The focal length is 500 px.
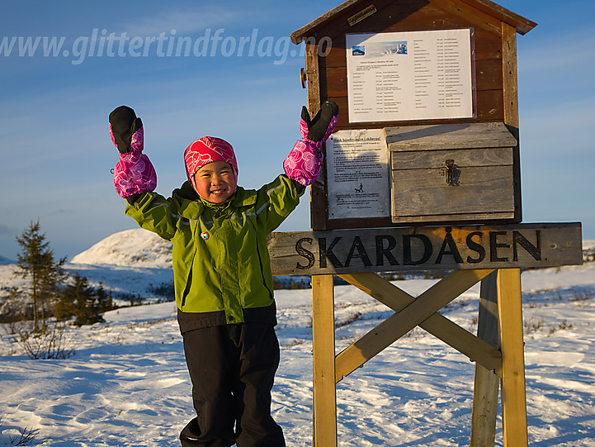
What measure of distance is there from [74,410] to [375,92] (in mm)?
3985

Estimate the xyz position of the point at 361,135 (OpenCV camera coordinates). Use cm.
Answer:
(42, -58, 333)

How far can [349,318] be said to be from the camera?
41.7 feet

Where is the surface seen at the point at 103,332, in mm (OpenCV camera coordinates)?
(-4651, 2615, 12171)

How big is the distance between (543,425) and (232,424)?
117 inches

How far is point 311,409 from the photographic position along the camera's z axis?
488cm

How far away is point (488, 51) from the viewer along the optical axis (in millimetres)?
3406

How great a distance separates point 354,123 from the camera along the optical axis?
335 cm

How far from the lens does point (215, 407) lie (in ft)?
8.77

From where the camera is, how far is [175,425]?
4407mm

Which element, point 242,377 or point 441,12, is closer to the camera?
point 242,377

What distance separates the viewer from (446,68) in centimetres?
337

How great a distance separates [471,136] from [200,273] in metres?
1.90

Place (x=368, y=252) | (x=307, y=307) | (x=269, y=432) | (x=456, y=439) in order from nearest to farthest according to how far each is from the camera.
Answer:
(x=269, y=432) < (x=368, y=252) < (x=456, y=439) < (x=307, y=307)

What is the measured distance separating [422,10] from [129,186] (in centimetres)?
223

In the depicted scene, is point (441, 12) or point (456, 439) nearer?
point (441, 12)

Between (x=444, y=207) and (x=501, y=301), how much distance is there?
81cm

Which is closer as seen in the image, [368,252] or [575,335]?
[368,252]

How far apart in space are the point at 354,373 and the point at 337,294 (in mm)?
12622

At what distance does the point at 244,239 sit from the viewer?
2758 mm

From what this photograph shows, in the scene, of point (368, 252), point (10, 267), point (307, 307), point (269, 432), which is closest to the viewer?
point (269, 432)

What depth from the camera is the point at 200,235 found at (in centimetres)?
275

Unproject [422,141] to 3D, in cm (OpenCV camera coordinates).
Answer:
(79, -52, 318)
